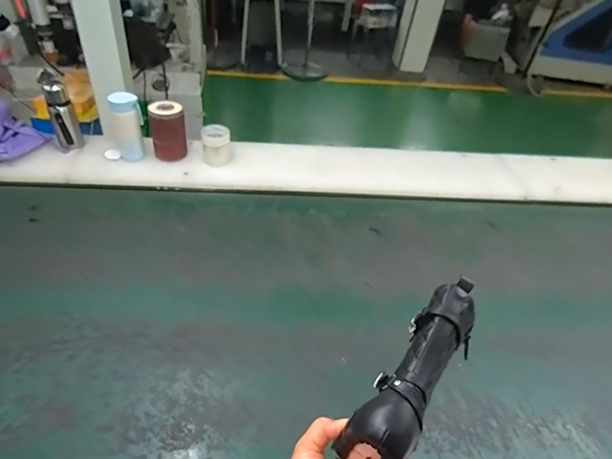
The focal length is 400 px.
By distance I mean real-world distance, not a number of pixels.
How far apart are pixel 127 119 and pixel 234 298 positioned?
63.8 centimetres

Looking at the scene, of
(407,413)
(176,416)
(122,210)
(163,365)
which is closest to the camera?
(407,413)

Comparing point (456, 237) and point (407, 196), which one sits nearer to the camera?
point (456, 237)

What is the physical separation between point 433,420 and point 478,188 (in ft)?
2.72

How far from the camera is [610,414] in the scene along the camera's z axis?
0.82 metres

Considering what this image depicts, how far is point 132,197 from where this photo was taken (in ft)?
3.78

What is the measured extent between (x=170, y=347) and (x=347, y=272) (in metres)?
0.46

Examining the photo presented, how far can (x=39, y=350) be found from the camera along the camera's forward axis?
76.2 cm

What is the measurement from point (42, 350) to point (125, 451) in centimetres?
29.5

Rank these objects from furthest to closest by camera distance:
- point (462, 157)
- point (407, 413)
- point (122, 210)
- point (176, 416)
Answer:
point (462, 157), point (122, 210), point (176, 416), point (407, 413)

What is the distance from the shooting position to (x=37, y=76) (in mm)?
1931

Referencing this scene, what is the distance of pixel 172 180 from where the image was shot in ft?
4.11

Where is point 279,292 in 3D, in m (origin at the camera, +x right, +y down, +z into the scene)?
(-0.067, 0.155, 0.962)

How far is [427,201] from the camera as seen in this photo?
131.0 cm

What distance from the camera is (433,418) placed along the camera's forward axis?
74.4cm

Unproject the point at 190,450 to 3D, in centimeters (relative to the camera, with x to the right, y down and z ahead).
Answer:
(-19.8, 37.8, 64.1)

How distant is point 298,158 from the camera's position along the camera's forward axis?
1287mm

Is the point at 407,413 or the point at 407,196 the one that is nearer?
the point at 407,413

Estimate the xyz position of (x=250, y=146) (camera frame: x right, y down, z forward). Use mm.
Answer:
(-182, -258, 1295)

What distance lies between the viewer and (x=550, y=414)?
0.80 m

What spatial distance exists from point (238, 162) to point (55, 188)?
546 mm

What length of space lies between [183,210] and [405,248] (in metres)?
0.62

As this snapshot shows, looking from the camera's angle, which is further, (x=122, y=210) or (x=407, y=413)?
(x=122, y=210)
